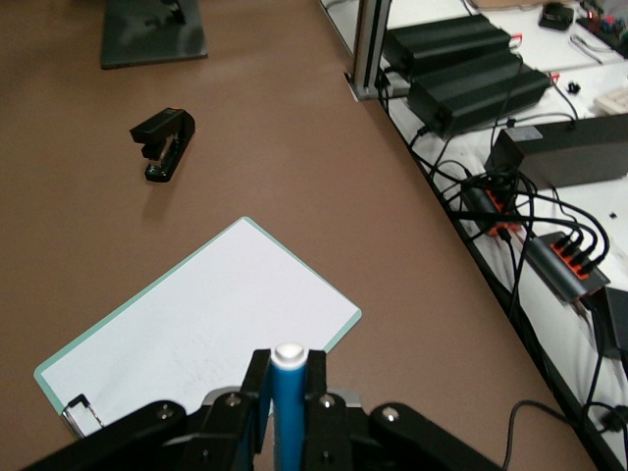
Q1. Depth estimate for the blue marker at pixel 285,401, please. Answer in mm. Answer in JSON.
A1. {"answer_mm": 143}

Q2. Please report the distance between the lens and the spot at pixel 269,401. Answer in mm. Answer in JSON.
A2. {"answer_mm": 148}

Q3. I'm wondering how far the blue marker at pixel 285,401 is from the spot at pixel 238,133. Answer in mm. Answer in JSON.
A3. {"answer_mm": 580}

Q4. Measure the spot at pixel 269,401 to the spot at pixel 522,256, straight line. Answer in mm. Answer in JSON.
A4. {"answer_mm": 441}

Q5. Range to the spot at pixel 58,289? Answer in mm. Answer in JSON.
A5. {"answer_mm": 472}

Q6. how far is the spot at pixel 58,289 from the spot at pixel 128,141 in real life
Answer in mm. Answer in JSON.
A6. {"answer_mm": 281}

